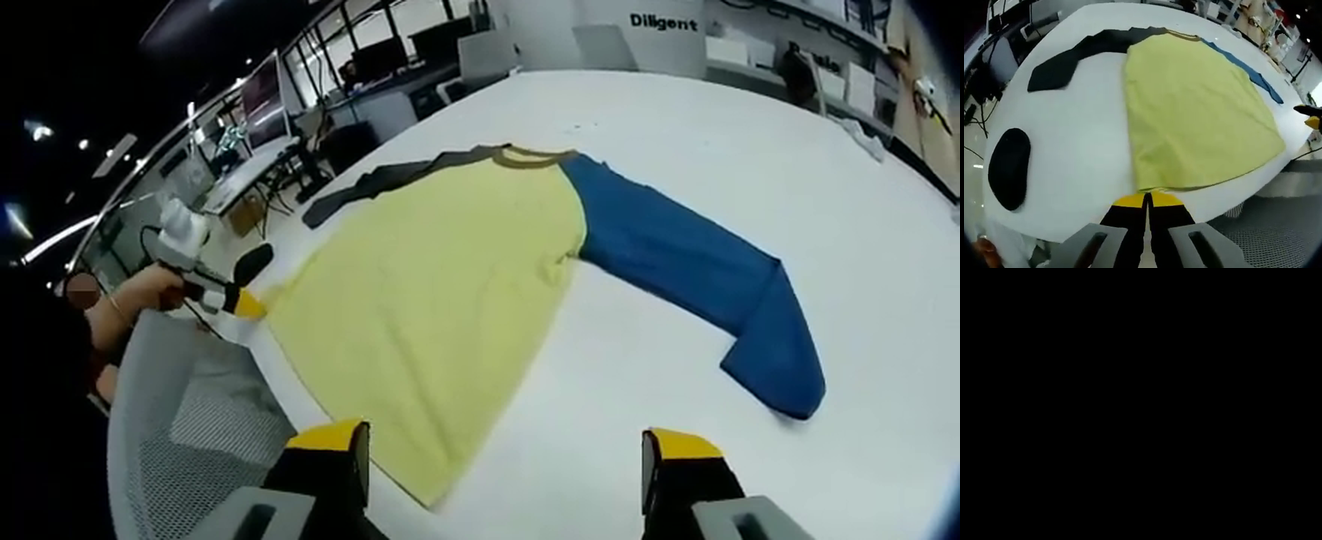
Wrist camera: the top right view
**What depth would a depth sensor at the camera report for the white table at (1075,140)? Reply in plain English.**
The scene depth at the white table at (1075,140) is 5.5 inches.

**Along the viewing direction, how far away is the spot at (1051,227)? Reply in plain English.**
From the viewpoint of this photo, the spot at (1051,227) is 3.6 inches away.

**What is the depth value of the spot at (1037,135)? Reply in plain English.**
The distance between the lens and the spot at (1037,135) is 5.3 inches.

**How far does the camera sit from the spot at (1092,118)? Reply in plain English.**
Measured from the camera, the spot at (1092,118) is 6.1 inches away.

